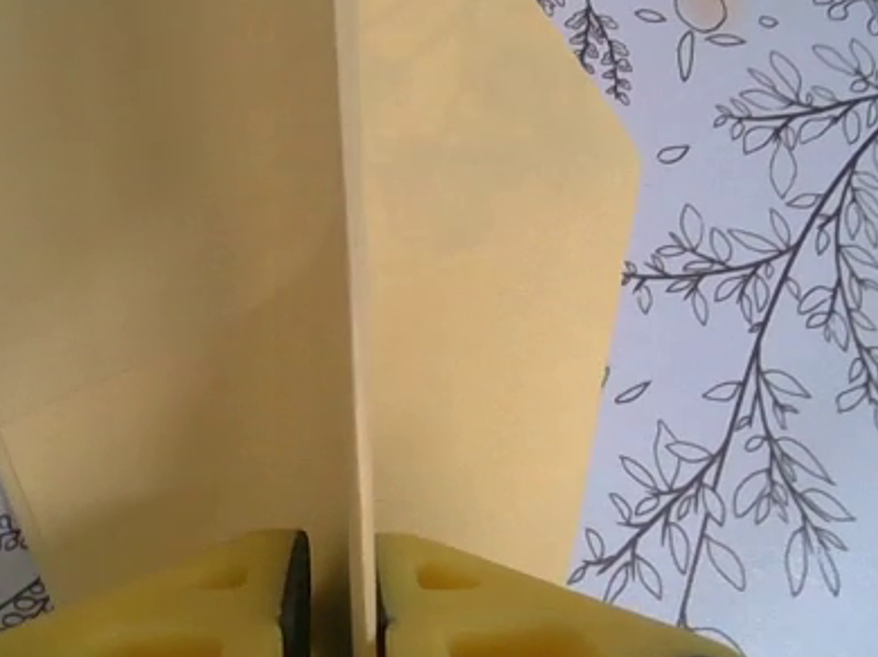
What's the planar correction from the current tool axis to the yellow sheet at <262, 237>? 0.9 centimeters left, 2.4 centimeters up
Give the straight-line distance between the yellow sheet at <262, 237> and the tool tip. roughly 4.2 centimeters
